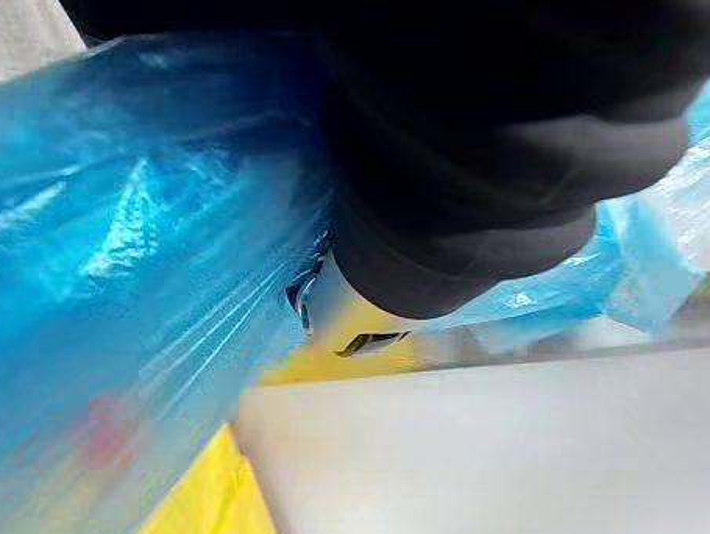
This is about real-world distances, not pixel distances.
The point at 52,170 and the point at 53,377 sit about 3 centimeters from each other.
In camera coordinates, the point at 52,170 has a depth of 6 centimeters.
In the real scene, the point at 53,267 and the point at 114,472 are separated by 6 centimeters, point to point.
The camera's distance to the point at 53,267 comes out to 6 centimeters.
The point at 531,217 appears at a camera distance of 6 centimeters.
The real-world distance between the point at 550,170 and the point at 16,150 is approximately 7 centimeters.
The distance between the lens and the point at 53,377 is 7 centimeters.
